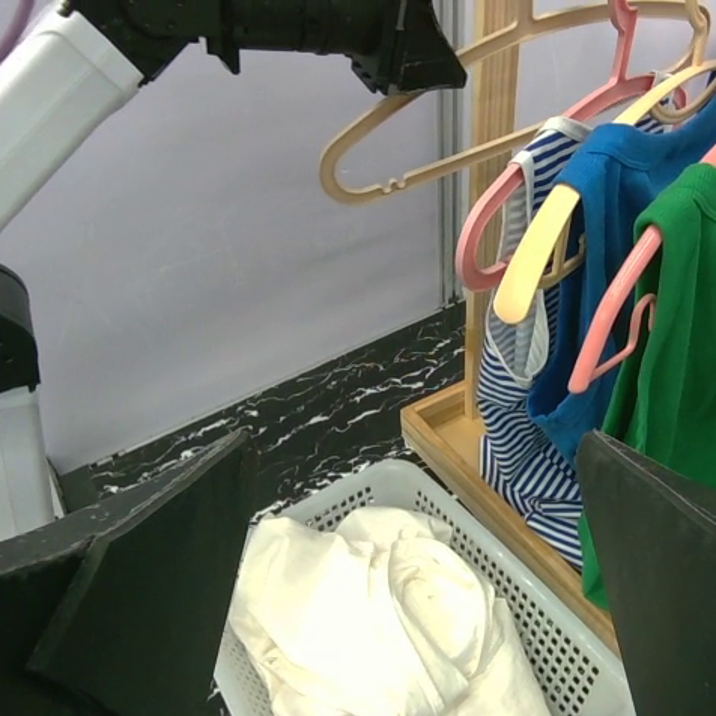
Operator: From the striped cloth near column 521, row 465, is the gripper toward the right or left edge of the image?
a. left b. right
Robot: a
Operator: If the white garment near column 363, row 623 stays put, which way does the white basket near column 581, row 676 go to reach it, right or left?
a. left b. right
Robot: a
Operator: The white garment near column 363, row 623 remains still. In the picture, must the striped cloth near column 521, row 465 travel down or up to get to it?
a. up b. down
Robot: b
